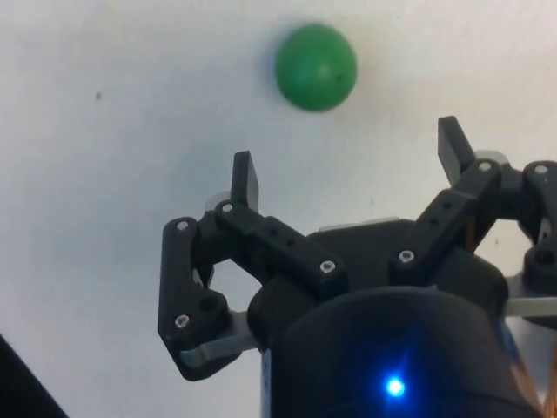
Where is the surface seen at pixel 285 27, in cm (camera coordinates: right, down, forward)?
(0.3, -10.4, 28.9)

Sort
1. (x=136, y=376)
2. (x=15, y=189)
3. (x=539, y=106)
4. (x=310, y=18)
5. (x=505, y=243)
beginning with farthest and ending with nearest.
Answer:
(x=136, y=376), (x=505, y=243), (x=15, y=189), (x=539, y=106), (x=310, y=18)

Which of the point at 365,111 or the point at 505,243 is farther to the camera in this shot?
the point at 505,243

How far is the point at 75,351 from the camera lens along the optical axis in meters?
0.495

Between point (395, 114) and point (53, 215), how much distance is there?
248mm

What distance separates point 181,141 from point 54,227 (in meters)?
0.128

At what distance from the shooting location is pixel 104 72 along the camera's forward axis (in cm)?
30.8

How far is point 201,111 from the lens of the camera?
1.062 feet

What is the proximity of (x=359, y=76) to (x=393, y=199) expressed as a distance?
98 millimetres

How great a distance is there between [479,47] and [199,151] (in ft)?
0.578

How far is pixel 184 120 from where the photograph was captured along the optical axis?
32.8 centimetres

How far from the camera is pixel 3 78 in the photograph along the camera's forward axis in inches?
12.29

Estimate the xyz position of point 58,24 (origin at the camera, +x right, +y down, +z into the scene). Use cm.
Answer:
(-12.0, -10.5, 29.0)

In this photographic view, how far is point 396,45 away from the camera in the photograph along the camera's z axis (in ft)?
0.965

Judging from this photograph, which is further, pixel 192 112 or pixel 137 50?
pixel 192 112

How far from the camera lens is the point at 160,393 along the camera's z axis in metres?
0.542

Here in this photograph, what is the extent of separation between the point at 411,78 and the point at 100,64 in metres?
0.178

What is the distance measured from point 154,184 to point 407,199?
0.175 m

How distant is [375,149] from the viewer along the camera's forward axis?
0.340 meters

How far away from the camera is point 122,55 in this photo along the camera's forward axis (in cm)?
30.1

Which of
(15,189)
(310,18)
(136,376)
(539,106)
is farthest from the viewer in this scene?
(136,376)

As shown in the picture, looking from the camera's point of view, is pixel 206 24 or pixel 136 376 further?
pixel 136 376

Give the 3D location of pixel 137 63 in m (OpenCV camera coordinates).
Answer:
(-0.081, -0.089, 0.304)
